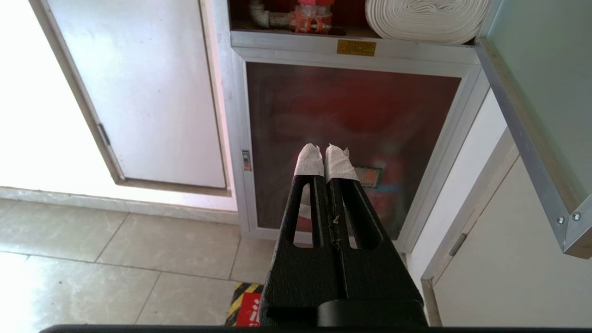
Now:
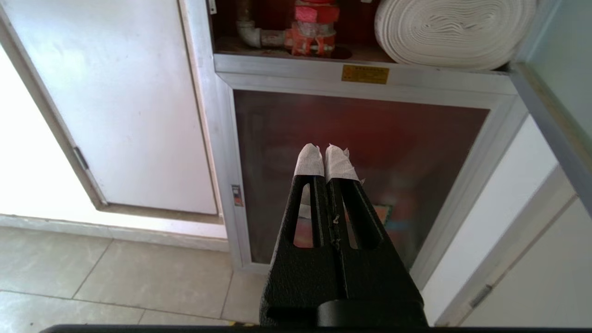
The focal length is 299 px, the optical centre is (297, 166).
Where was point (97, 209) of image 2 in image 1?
[116, 183]
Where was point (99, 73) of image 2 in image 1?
[125, 54]
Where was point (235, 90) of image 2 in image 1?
[247, 63]
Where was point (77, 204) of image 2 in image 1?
[97, 178]
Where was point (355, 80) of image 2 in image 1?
[348, 52]
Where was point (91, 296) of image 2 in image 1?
[112, 260]
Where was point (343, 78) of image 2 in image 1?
[338, 51]
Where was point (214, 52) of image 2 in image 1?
[231, 29]
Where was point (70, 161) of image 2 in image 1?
[95, 137]
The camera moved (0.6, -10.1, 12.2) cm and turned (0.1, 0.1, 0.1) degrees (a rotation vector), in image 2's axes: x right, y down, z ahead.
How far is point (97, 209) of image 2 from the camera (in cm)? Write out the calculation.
Same point in image 1: (116, 183)
Lens distortion: small
Corrected for the turn = (116, 183) rotated by (-0.1, -0.1, -0.1) degrees = (115, 184)
Disparity in y = 184 - 209 = -25 px
Pixels from centre = 184 - 166 = 18 px
Depth = (focal length * move down - pixels from centre * move ahead) / disparity = (299 * (-10.1) - 18 * 12.2) / (-25) = (-3019.9 - 219.6) / (-25) = -3239.5 / (-25) = 129.6 cm
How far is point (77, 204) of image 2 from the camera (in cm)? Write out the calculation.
Same point in image 1: (97, 178)
Lens distortion: small
Corrected for the turn = (97, 178) rotated by (-0.1, -0.1, -0.1) degrees = (96, 179)
Disparity in y = 179 - 204 = -25 px
Pixels from centre = 179 - 166 = 13 px
Depth = (focal length * move down - pixels from centre * move ahead) / disparity = (299 * (-10.1) - 13 * 12.2) / (-25) = (-3019.9 - 158.6) / (-25) = -3178.5 / (-25) = 127.1 cm
